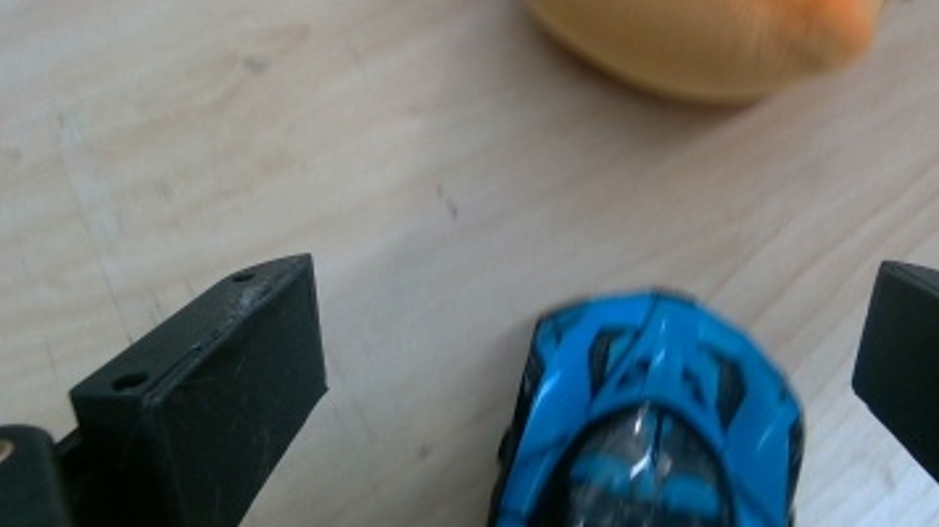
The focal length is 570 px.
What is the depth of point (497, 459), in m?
0.15
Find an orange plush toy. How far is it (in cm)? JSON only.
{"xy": [710, 22], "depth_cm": 13.2}
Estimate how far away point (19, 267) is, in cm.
17.1
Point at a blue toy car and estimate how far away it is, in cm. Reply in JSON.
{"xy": [650, 454], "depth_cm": 12.2}
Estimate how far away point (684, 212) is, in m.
0.17
